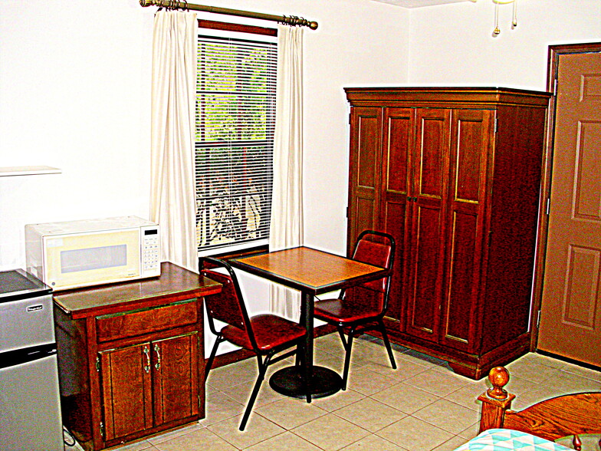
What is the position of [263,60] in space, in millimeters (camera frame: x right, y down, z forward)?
(-258, -1144, 4184)

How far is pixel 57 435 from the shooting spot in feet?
9.72

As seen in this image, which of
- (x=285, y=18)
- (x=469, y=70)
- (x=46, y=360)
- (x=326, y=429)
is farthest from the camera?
(x=469, y=70)

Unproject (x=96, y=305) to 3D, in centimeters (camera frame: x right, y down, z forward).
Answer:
(-98, 39, 290)

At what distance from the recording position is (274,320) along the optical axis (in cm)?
378

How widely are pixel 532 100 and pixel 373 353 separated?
6.91 ft

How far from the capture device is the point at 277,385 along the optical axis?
3859 mm

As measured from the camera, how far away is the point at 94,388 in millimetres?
2949

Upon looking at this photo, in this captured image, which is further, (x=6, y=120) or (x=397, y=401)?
(x=397, y=401)

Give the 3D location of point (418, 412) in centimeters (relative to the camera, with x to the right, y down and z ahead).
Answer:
(71, 112, 361)

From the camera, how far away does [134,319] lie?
9.95 ft

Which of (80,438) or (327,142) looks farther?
(327,142)

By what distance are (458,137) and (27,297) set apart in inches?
109

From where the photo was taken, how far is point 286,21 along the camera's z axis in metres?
4.12

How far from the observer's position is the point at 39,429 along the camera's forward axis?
114 inches

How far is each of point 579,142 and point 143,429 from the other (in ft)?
11.1

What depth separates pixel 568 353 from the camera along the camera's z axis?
14.6 ft

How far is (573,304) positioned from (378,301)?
58.4 inches

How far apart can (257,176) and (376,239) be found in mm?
1024

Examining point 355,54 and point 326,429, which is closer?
point 326,429

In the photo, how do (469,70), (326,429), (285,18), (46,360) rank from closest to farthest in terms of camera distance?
(46,360) < (326,429) < (285,18) < (469,70)

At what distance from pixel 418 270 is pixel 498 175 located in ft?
2.87

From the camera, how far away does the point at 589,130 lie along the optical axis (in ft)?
13.7
